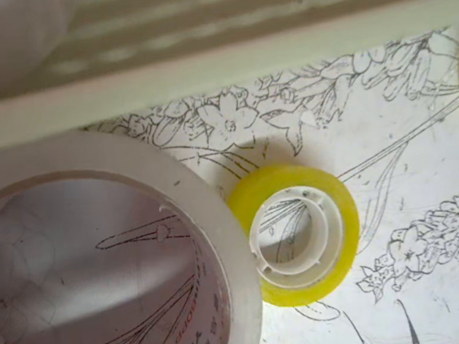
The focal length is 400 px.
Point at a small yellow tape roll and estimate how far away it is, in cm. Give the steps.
Pixel: (277, 183)
Endpoints: (276, 165), (325, 295)
Span in pixels = sqrt((325 - 276)^2 + (295 - 165)^2) = 139 px
Actual span ≈ 4.9 cm
Distance from the camera = focal length * actual span / span in pixels = 400 * 4.9 / 139 = 14.1 cm
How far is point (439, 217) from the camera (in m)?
0.172
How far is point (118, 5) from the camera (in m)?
0.132
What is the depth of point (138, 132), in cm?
14.3
